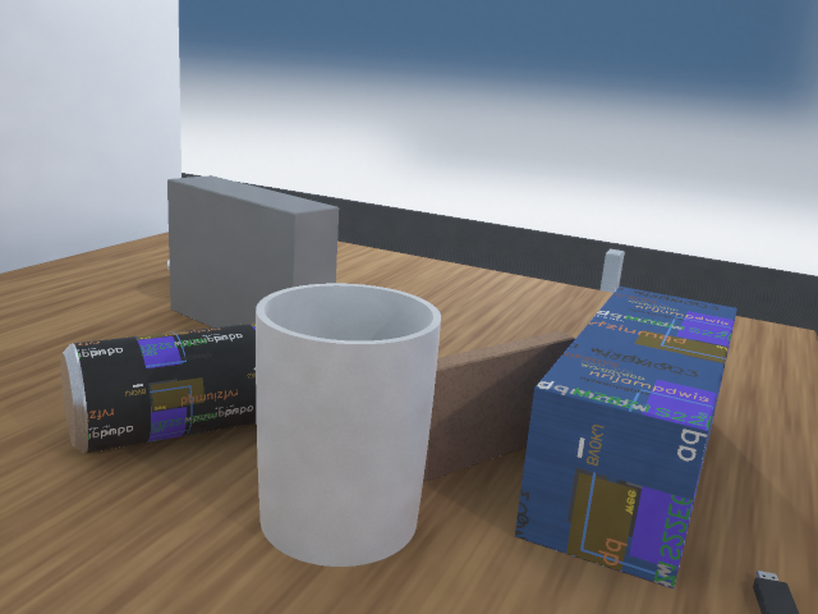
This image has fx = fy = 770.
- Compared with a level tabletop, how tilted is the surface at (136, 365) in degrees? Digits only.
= 39
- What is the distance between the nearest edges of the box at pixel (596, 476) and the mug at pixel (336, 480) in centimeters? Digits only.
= 4.0
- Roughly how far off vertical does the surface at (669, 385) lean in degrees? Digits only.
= 90
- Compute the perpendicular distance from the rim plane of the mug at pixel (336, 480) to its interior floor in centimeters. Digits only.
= 9.0
